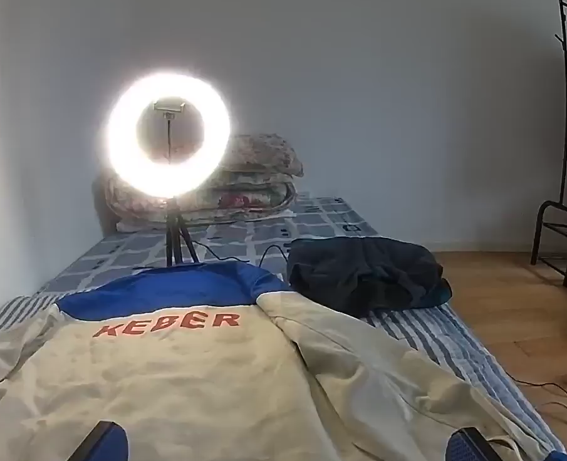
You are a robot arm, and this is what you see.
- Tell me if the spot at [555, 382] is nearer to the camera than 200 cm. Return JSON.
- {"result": true}
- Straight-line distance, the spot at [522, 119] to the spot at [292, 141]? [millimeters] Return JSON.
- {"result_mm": 1414}
